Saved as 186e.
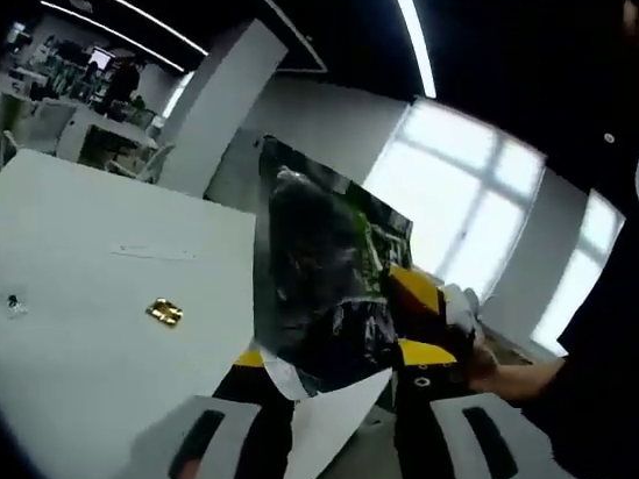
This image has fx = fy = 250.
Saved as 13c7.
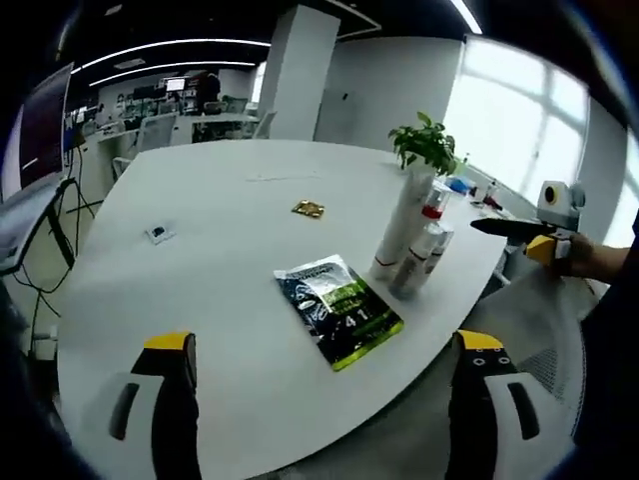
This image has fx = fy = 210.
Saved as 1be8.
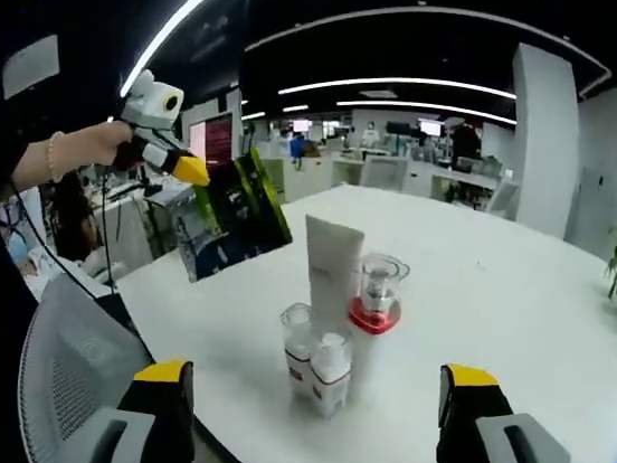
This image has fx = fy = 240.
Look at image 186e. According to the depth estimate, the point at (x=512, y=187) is 6 ft from the camera.
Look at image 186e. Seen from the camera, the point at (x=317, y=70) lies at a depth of 10 ft.
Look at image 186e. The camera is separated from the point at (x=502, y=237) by 6 ft.
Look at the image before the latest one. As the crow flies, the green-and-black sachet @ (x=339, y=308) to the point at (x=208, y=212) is 1 ft.
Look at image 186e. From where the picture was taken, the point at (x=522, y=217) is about 6 ft away.
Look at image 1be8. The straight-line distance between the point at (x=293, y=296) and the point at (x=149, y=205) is 5 ft.
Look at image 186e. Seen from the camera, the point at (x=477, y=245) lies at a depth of 7 ft.
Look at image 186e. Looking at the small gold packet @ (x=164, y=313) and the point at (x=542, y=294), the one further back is the point at (x=542, y=294).
